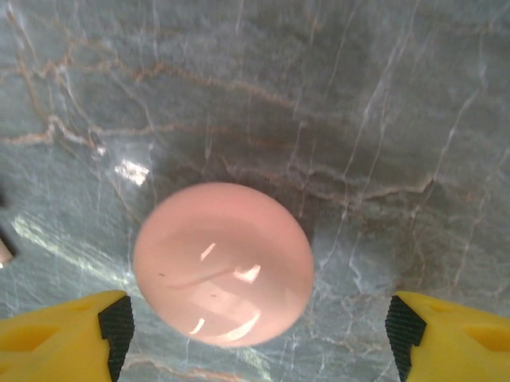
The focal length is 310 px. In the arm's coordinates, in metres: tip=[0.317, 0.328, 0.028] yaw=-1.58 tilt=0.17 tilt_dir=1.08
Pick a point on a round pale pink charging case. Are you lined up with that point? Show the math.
Round pale pink charging case: at (224, 260)
Spot straight below the gripper: (259, 305)
Error right in the picture ≈ -0.007 m
Error up in the picture ≈ 0.022 m
Picture right, in the arm's axes = (cos(yaw), sin(yaw)) = (cos(-1.58), sin(-1.58)) = (-0.009, -1.000)
Picture up, in the arm's axes = (-sin(yaw), cos(yaw)) = (1.000, -0.009)
Move = error right × picture right + error up × picture up = -0.007 × (-0.009, -1.000) + 0.022 × (1.000, -0.009) = (0.022, 0.007) m
Goal = tip + move = (0.317, 0.328) + (0.022, 0.007) = (0.339, 0.335) m
Length of the move = √(0.022² + 0.007²) = 0.023 m
Lined up (within 0.02 m)? 0.023 ≥ 0.02, so no
